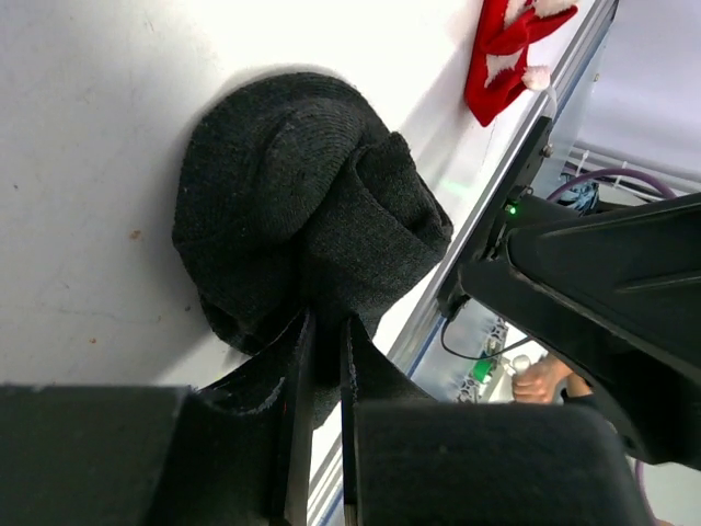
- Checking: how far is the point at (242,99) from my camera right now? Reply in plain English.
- I'd say 10.4 cm.
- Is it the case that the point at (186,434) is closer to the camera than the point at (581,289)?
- yes
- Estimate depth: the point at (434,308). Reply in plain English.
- Close to 36.3 cm.
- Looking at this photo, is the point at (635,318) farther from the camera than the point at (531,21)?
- no
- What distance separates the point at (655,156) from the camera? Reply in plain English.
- It's 60.1 cm away.
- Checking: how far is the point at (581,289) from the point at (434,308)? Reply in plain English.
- Close to 23.2 cm.
